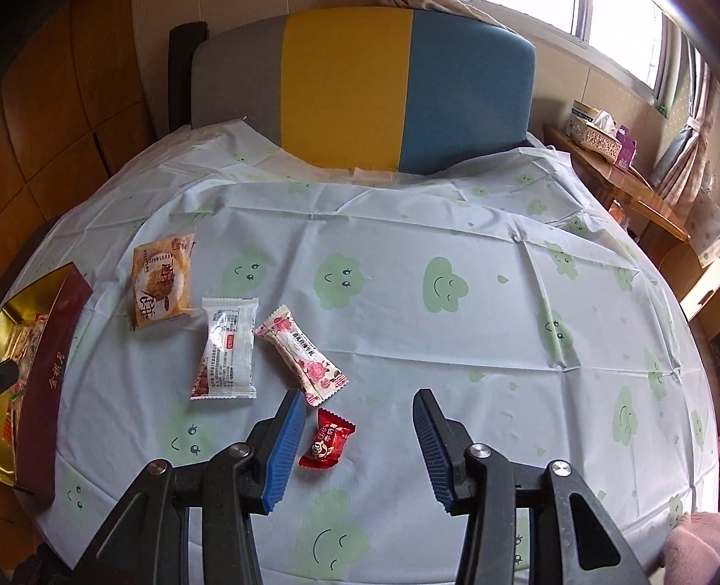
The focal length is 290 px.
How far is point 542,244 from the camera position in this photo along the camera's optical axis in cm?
30.9

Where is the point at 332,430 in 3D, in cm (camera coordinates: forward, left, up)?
(16.2, 1.7, -8.5)

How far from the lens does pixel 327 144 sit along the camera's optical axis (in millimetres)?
786

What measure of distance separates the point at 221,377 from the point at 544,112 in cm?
130.0

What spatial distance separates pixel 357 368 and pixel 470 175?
2.273 ft

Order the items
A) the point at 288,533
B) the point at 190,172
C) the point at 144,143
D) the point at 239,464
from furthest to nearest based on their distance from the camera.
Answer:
the point at 144,143 → the point at 190,172 → the point at 288,533 → the point at 239,464

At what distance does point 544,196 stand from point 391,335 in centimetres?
53.0

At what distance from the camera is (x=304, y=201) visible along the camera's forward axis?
0.339m

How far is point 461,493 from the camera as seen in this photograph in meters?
0.057

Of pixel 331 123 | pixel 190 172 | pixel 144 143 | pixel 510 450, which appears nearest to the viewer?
pixel 510 450

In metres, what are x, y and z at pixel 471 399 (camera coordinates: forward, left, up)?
(0.191, -0.083, -0.078)

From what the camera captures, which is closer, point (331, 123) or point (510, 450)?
point (510, 450)

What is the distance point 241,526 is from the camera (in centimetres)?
4.4

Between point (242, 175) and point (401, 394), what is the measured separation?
0.498m

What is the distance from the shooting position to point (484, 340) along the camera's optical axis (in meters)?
0.224

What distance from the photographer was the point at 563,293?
26.0 centimetres

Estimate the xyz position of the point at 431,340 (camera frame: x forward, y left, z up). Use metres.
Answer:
(0.224, -0.058, -0.038)

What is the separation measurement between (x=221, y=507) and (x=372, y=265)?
243 mm

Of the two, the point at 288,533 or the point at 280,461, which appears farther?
the point at 288,533

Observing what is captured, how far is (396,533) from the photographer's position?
0.419 ft

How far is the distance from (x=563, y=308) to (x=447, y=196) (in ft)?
1.309

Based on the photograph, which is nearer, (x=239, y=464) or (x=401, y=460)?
(x=239, y=464)

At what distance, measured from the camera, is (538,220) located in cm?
47.0
